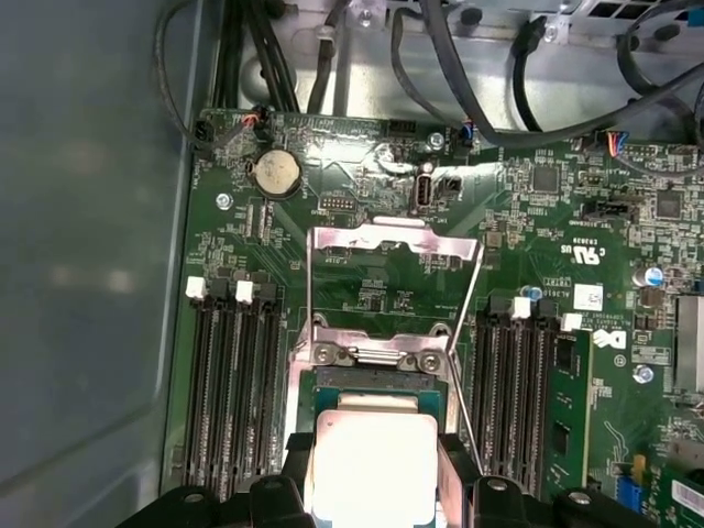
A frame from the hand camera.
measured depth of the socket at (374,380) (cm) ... 16.1
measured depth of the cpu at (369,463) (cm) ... 14.8
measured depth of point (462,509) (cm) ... 11.0
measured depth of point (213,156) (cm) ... 20.0
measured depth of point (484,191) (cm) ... 20.0
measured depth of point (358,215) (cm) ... 19.9
